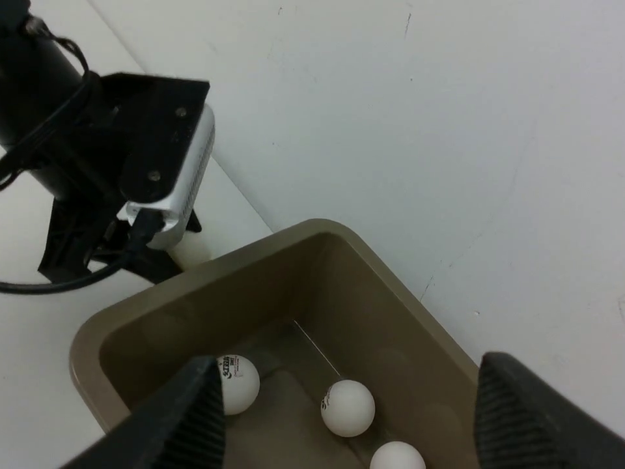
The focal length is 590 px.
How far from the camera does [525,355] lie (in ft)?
1.359

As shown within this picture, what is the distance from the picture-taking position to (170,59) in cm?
59.9

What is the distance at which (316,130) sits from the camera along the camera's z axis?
48.7 centimetres

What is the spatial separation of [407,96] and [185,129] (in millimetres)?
186

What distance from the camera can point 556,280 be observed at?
384 millimetres

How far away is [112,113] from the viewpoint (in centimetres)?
30.5

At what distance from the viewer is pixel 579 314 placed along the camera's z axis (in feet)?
1.244

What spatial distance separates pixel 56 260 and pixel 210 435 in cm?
22.7

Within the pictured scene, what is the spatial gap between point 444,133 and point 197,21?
273mm

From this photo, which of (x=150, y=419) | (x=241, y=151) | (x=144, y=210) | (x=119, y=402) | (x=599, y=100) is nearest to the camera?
(x=150, y=419)

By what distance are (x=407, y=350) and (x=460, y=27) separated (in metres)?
0.226

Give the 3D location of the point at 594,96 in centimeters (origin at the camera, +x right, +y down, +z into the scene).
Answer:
(16.3, -8.0, 33.9)

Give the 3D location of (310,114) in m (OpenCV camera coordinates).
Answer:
(-0.001, -0.098, 0.487)

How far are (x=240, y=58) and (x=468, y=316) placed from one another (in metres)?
0.295

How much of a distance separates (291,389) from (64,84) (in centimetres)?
27.3

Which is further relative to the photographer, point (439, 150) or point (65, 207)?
point (439, 150)

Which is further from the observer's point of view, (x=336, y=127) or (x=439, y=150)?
(x=336, y=127)

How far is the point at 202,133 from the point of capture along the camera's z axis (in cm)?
30.1

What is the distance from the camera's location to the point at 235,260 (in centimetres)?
39.1

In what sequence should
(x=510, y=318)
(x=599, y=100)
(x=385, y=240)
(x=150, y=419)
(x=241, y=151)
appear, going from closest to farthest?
(x=150, y=419), (x=599, y=100), (x=510, y=318), (x=385, y=240), (x=241, y=151)

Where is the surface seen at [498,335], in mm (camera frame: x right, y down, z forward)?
(135, 74, 424)

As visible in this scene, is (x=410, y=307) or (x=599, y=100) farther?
(x=410, y=307)

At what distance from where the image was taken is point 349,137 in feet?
1.526
